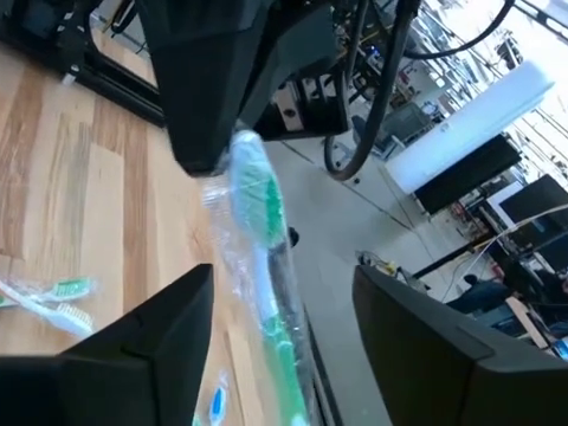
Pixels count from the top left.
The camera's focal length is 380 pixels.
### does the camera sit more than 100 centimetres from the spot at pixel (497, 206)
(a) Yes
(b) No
a

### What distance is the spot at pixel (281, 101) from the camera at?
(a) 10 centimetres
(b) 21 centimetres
b

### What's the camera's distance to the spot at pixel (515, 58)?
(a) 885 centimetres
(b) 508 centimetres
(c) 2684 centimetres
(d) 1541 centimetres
b

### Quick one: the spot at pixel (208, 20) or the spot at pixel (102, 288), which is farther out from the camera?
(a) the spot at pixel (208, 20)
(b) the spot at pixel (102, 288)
b

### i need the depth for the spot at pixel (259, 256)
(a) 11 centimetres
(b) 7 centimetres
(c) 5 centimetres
a

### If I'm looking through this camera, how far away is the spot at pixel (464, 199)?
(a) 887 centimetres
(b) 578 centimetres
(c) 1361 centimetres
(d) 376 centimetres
b

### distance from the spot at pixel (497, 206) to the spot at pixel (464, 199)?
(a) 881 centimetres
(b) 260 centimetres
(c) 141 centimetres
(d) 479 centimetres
b

